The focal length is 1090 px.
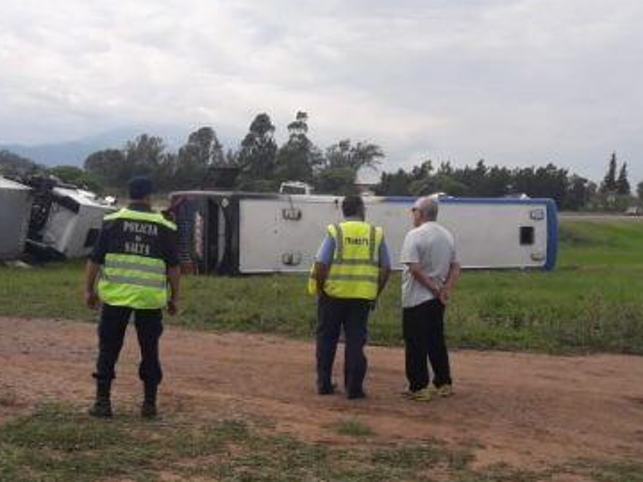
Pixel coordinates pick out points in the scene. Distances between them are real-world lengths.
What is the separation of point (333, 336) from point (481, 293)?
10157 millimetres

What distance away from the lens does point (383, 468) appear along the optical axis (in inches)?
270

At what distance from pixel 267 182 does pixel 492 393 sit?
52.3 metres

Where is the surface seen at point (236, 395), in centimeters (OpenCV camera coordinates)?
(-73, 133, 935)

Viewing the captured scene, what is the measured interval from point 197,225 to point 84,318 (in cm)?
982

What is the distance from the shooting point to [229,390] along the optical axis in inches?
381

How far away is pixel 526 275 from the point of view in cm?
2679

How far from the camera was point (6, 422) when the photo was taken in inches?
296

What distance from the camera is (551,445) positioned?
797cm

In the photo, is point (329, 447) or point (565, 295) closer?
point (329, 447)

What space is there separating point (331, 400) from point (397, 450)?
2.03 metres

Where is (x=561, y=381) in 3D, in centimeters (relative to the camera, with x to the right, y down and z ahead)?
(249, 146, 1150)

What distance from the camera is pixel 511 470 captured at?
7044 millimetres

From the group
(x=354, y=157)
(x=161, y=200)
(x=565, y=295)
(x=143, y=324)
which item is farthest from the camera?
(x=354, y=157)

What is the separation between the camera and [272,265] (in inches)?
991

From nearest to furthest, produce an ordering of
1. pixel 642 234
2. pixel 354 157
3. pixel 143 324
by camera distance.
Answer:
pixel 143 324 → pixel 642 234 → pixel 354 157

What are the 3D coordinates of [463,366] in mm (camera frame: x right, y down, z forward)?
(1563, 1395, 12159)

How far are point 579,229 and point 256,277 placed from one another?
2840 cm

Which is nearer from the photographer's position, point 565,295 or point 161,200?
point 565,295

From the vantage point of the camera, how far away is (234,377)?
10.5 metres

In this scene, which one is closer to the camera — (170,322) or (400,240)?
(170,322)

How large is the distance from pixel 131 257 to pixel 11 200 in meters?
21.6

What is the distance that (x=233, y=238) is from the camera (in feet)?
81.8
